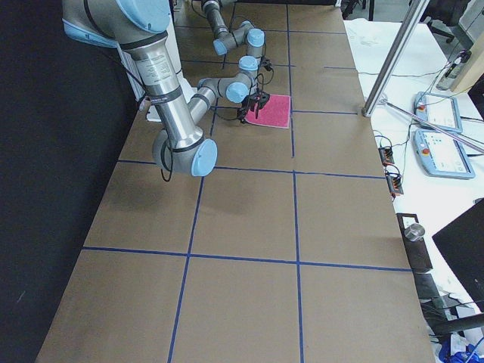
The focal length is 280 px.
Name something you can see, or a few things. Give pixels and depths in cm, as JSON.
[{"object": "black metal plate", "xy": [417, 252], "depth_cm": 106.4}, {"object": "small metal cylinder weight", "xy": [416, 231], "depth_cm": 108.8}, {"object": "aluminium frame post", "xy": [415, 11], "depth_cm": 101.7}, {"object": "black office chair", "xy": [449, 12], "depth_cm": 298.1}]
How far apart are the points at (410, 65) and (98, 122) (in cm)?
195.6
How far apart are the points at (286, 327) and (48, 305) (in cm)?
86.4
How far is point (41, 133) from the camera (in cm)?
89.2
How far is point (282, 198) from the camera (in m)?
1.161
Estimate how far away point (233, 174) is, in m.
1.228
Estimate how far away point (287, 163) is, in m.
1.265
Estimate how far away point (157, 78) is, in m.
0.683
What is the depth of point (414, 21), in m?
1.039
